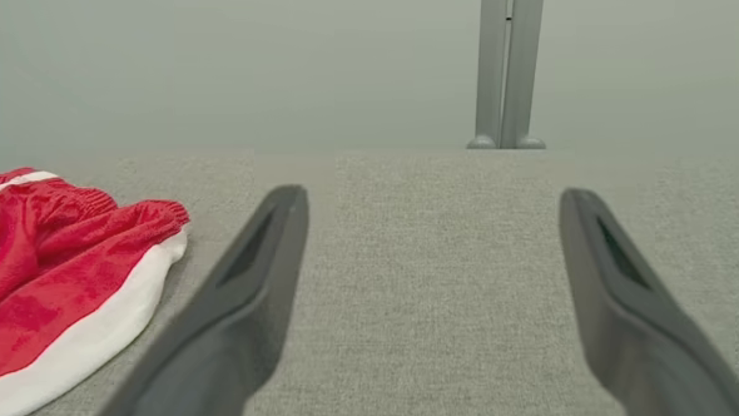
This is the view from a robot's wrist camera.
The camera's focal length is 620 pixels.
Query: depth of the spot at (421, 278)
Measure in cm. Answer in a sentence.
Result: The spot at (421, 278) sits 33.4 centimeters from the camera.
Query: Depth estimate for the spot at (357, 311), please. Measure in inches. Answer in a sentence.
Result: Measured from the camera, the spot at (357, 311) is 12.4 inches away.
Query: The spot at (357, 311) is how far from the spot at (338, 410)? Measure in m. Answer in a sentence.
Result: The actual distance between the spot at (338, 410) and the spot at (357, 311) is close to 0.061 meters.
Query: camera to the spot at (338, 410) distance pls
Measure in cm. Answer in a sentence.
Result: In this image, the depth of the spot at (338, 410) is roughly 26.5 centimeters.
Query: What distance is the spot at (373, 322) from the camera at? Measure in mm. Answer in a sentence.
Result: Looking through the camera, the spot at (373, 322) is about 307 millimeters away.
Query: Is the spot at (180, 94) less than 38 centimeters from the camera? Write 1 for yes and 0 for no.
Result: 0
